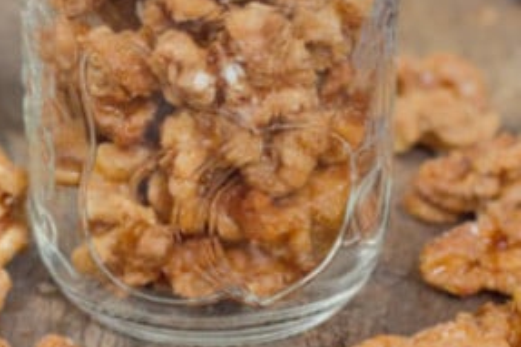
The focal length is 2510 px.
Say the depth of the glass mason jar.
The depth is 42.5 centimetres.

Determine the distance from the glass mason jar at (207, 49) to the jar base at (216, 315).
Around 5.3 centimetres.

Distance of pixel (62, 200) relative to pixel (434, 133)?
Close to 9.0 centimetres.

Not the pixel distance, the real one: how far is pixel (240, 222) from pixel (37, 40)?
roughly 5.2 centimetres

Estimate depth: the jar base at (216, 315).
44.8 centimetres or so.

